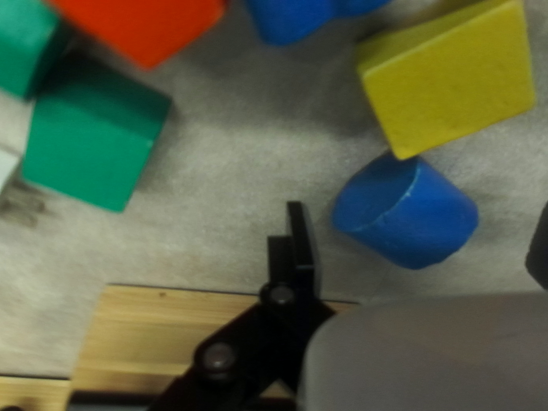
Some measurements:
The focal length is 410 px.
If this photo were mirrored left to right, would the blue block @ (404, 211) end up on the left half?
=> Yes.
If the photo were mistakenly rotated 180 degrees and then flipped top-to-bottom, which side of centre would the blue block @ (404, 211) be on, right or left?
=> Left.
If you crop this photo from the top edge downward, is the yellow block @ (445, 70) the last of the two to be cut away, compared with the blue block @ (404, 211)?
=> No.
